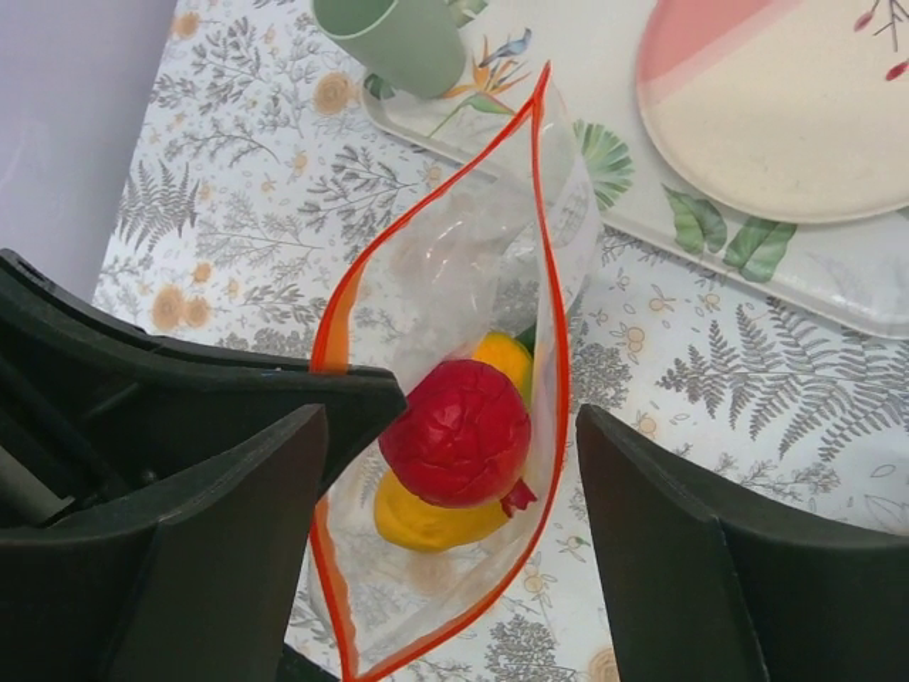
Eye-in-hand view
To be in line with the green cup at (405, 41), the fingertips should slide 3 cm left.
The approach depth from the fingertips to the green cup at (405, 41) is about 31 cm.
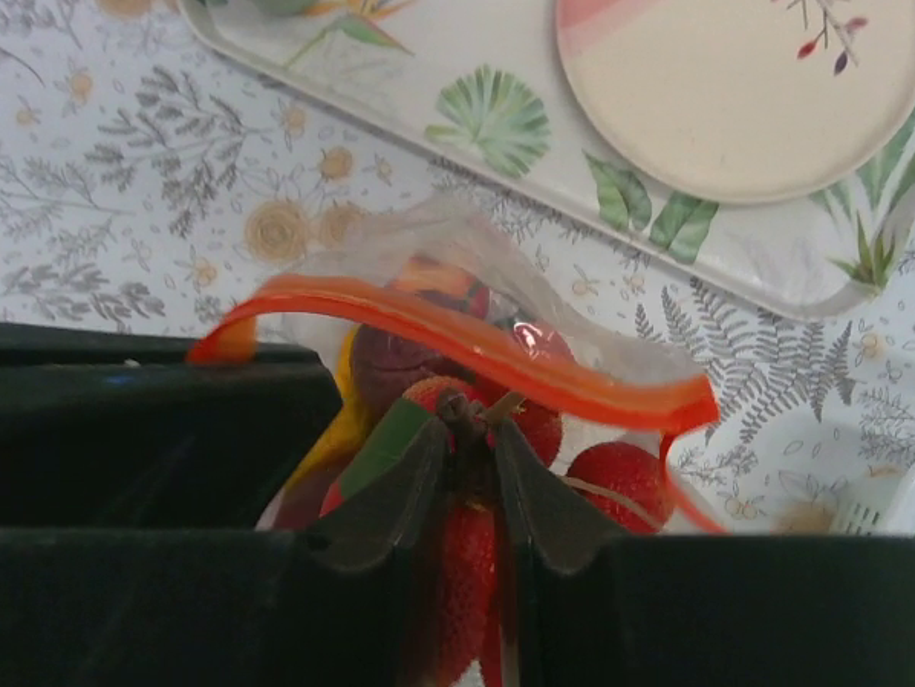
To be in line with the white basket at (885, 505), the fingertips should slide 18 cm right.
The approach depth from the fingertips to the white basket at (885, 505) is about 3 cm.
